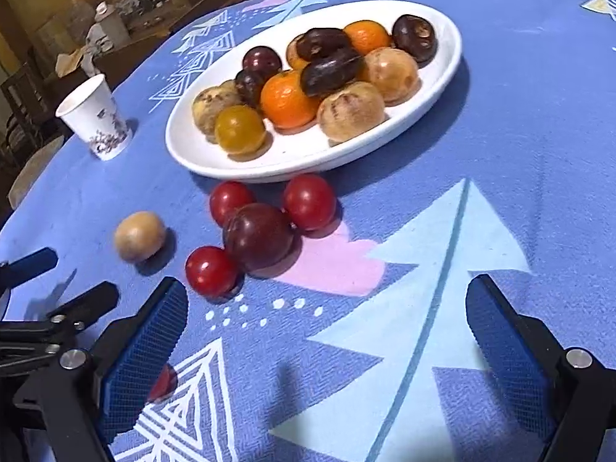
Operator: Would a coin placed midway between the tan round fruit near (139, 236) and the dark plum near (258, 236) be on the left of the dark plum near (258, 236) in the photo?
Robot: Yes
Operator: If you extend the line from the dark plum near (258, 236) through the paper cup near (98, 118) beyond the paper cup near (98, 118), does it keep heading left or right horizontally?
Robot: Left
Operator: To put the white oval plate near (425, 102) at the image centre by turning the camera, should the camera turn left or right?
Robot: Right
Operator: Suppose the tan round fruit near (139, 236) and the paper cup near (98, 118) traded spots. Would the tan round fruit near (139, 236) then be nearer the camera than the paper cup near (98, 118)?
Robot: No
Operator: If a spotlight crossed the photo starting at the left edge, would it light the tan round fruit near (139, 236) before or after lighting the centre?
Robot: Before
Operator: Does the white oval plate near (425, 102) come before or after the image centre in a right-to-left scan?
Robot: Before
